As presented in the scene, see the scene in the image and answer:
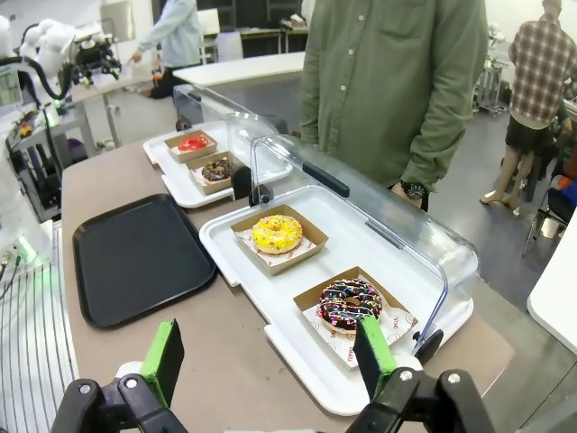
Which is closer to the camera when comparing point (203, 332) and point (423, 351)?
point (423, 351)

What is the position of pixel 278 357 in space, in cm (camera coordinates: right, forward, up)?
(-0.8, 43.4, -18.2)

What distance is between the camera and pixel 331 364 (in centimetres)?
40.8

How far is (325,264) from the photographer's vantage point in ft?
1.810

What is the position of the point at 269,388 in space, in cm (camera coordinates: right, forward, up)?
(-1.9, 39.9, -21.3)

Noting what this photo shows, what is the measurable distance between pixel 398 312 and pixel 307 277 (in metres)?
0.168

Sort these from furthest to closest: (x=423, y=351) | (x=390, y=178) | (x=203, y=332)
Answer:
(x=390, y=178), (x=203, y=332), (x=423, y=351)

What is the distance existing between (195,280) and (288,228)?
19.6 cm

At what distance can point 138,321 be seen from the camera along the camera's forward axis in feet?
1.690

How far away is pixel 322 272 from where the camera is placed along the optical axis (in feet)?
1.770

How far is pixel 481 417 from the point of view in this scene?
69 millimetres

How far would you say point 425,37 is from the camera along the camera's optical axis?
0.499 m

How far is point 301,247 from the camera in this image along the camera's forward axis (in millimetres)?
594

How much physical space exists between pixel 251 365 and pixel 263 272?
17.8 centimetres

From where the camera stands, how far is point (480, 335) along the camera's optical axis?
41.8cm

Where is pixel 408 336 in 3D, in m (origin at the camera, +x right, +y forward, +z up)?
(0.171, 0.411, -0.149)

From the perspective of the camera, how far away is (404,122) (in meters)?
0.620

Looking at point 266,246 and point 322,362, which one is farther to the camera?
point 266,246

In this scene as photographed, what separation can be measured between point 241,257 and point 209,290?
3.44 inches

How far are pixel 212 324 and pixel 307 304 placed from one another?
0.513 feet

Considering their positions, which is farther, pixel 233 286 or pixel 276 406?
pixel 233 286

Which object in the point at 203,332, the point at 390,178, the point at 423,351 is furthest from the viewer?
the point at 390,178

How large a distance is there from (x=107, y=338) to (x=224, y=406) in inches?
9.85
